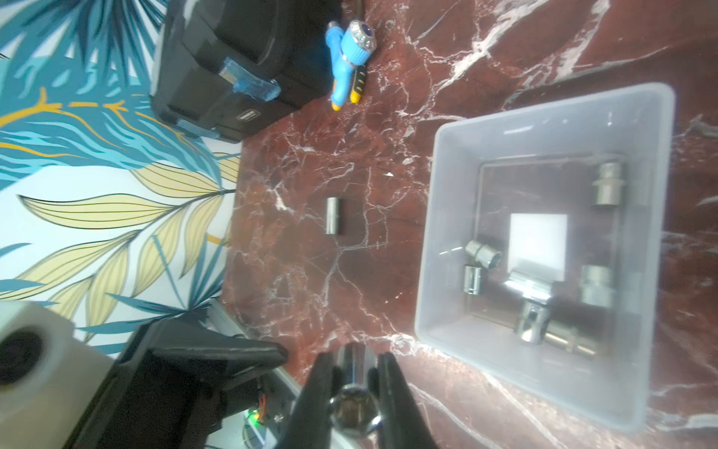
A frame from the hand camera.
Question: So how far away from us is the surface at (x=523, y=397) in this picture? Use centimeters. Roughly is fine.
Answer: 19 cm

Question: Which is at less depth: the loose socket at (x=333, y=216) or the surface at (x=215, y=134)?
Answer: the loose socket at (x=333, y=216)

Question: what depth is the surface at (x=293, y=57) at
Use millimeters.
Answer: 325 mm

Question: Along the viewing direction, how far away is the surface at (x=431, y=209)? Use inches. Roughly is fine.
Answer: 7 in

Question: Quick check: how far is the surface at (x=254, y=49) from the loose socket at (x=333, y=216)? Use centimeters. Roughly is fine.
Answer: 21 cm

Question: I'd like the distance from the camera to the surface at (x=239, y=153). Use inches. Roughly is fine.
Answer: 26 in

